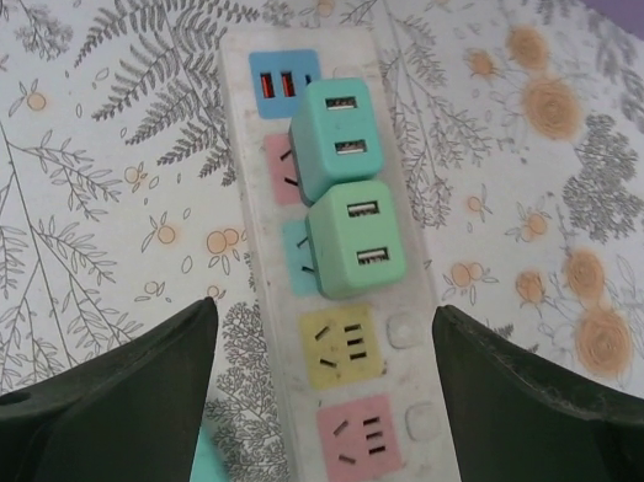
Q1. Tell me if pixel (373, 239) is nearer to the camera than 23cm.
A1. yes

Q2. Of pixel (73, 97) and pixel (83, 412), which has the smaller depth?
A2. Pixel (83, 412) is the nearer one.

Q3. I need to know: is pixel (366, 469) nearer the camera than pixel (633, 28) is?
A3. yes

